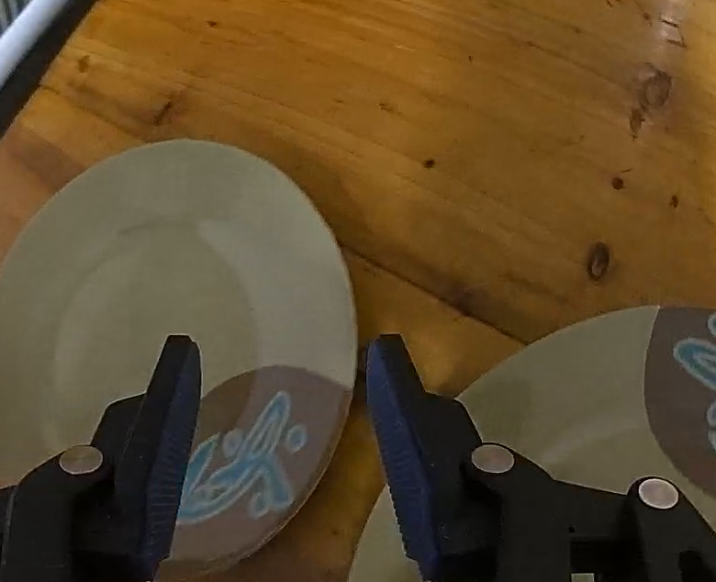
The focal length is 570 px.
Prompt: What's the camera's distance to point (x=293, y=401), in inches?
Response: 6.0in.

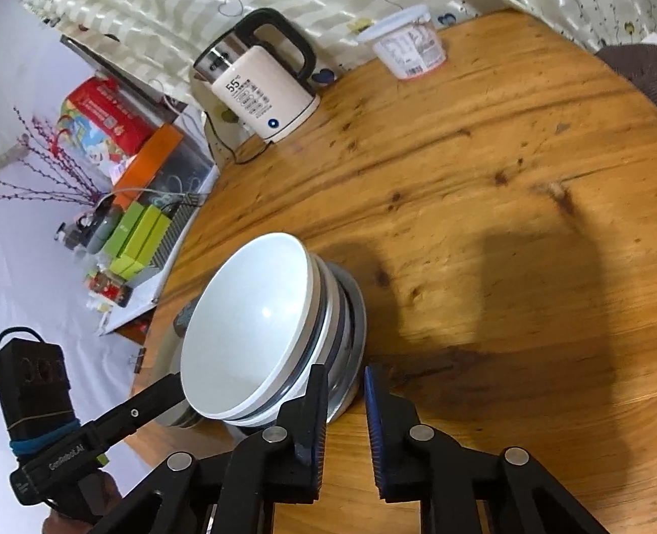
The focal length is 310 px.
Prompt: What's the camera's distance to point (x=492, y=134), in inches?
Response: 8.7in.

